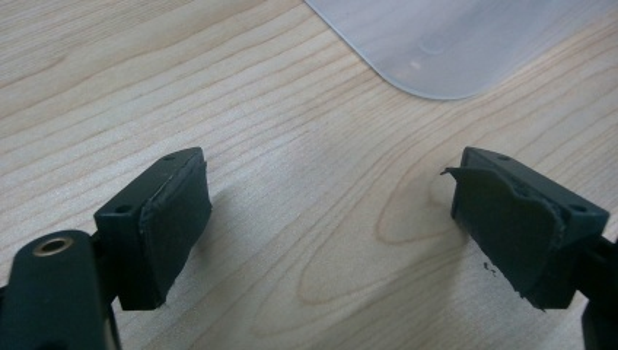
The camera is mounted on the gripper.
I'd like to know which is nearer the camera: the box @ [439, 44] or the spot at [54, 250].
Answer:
That's the spot at [54, 250].
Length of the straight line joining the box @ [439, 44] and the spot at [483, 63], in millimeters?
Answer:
Estimated: 19 millimeters.
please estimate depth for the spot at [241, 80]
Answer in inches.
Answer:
The depth is 4.9 inches.
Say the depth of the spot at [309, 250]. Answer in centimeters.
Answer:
The spot at [309, 250] sits about 9.9 centimeters away.
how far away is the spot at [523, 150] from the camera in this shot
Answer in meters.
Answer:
It's roughly 0.113 meters from the lens.
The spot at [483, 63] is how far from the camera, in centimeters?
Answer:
Somewhere near 12.8 centimeters.
